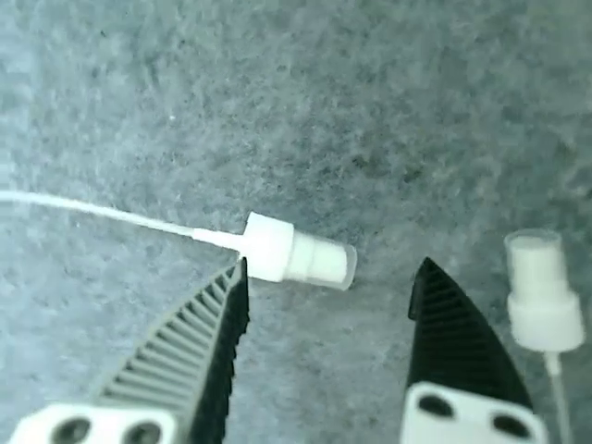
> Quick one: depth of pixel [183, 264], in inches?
I'd say 7.0 inches.
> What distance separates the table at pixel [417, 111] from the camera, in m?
0.164 meters.
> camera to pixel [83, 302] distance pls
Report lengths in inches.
Around 7.2 inches.
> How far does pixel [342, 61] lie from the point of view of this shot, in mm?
161 millimeters from the camera.
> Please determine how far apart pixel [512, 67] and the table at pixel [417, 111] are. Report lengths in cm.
approx 4.0 centimeters
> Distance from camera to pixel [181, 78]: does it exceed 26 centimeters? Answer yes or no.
No.
